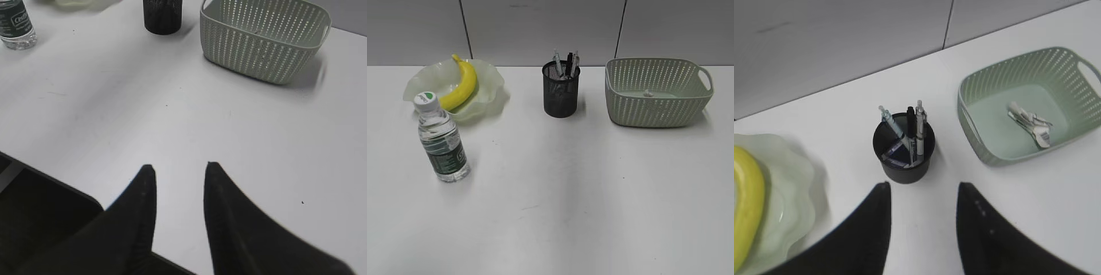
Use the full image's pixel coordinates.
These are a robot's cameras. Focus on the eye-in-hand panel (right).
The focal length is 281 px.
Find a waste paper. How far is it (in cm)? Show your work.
Location: (1029, 120)
Edges: (1014, 102), (1050, 142)
Apparent size = √((1050 - 1014)² + (142 - 102)²) = 54 px
True size ≈ 8.9 cm
Distance from the camera = focal length · true size / apparent size = 281 · 8.9 / 54 = 46.3 cm
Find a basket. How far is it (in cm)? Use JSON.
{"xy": [1078, 74], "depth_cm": 44.8}
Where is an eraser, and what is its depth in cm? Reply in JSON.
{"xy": [897, 154], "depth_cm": 39.1}
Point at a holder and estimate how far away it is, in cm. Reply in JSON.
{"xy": [904, 171], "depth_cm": 36.9}
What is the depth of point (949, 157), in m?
0.471
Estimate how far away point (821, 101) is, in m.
0.502
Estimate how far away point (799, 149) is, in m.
0.469
